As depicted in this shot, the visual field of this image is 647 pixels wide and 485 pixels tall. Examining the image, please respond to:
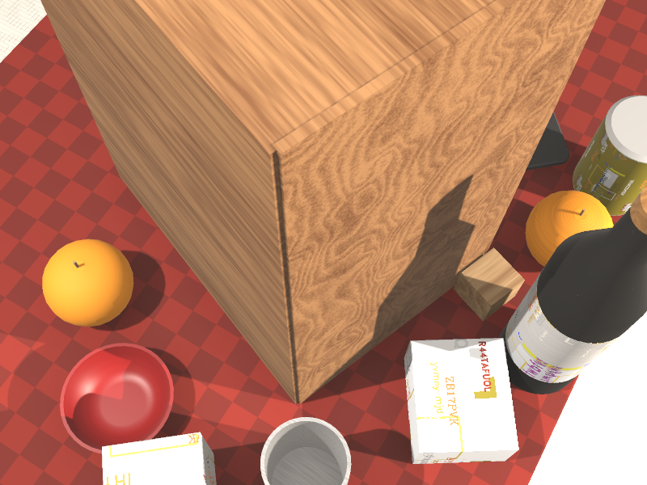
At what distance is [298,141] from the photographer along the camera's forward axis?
33.0 centimetres

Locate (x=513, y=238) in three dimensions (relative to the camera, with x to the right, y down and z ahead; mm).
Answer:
(190, -4, 788)

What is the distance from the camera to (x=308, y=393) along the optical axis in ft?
2.312

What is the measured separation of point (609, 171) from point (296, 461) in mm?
392

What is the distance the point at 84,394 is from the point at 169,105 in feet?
1.221

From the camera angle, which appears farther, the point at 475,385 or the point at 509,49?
the point at 475,385

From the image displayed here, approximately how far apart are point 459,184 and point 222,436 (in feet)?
1.084

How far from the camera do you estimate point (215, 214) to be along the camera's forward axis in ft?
1.649

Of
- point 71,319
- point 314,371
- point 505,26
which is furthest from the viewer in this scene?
point 71,319

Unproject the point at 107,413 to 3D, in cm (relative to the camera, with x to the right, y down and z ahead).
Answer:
(-19.4, 15.3, 70.6)

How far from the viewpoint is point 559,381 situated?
68.3 cm

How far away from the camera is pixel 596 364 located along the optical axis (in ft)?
4.875

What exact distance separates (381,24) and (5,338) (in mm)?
536

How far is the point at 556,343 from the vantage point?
607mm

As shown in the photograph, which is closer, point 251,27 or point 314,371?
point 251,27

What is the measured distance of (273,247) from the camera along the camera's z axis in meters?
0.421

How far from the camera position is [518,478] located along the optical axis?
0.689 m
